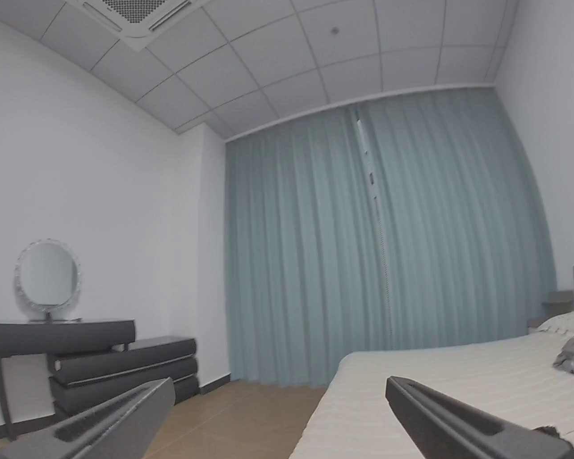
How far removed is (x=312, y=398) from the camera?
1618 mm

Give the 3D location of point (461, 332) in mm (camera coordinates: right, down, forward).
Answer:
(1471, 792, 1524)

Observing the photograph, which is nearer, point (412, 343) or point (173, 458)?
point (173, 458)

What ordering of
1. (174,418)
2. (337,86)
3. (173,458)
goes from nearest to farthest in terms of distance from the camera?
(173,458), (174,418), (337,86)

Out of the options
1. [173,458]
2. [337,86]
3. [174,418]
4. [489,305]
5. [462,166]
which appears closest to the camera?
[173,458]

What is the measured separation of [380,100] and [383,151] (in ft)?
2.251

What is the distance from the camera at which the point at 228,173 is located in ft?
9.250

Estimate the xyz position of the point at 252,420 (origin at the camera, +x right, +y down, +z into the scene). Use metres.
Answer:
(-0.242, 1.320, 1.265)

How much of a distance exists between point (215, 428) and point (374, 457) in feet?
4.148

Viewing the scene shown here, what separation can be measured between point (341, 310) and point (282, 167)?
1.609 m

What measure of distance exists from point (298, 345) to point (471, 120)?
288.1 centimetres

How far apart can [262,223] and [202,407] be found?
1.834 meters

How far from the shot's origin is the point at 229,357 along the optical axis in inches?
86.58

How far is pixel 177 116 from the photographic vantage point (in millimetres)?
2403

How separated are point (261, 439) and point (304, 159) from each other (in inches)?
98.03

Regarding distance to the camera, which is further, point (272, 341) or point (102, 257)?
point (272, 341)

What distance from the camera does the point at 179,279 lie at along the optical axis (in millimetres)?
2109

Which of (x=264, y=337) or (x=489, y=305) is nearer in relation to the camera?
(x=489, y=305)

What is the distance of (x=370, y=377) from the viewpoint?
99.6 centimetres

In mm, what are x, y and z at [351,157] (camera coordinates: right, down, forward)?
(644, -730, 2290)

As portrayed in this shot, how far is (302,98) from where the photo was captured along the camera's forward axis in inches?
94.07

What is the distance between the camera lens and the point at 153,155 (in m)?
2.266

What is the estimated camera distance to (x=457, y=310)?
5.213 ft
